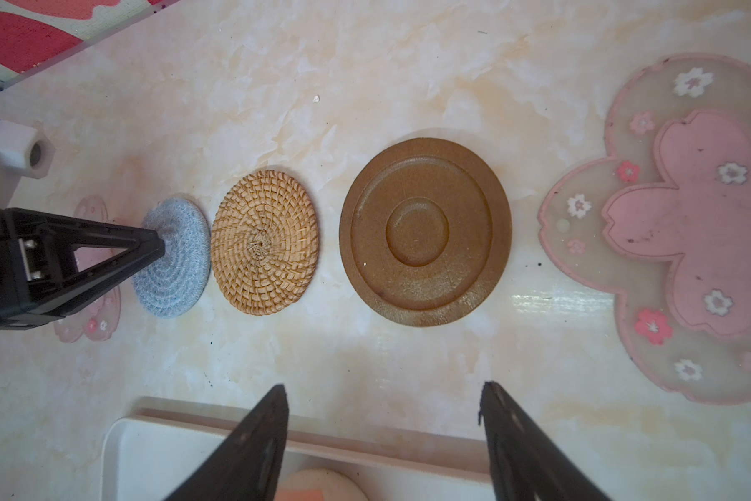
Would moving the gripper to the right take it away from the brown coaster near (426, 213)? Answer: No
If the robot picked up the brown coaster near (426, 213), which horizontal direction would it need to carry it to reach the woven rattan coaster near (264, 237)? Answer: left
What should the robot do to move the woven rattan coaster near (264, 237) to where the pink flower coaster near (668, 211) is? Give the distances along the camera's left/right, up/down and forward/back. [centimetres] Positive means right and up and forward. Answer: 23.5, 1.0, -8.2
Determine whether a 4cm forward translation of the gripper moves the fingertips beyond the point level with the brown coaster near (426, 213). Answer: No
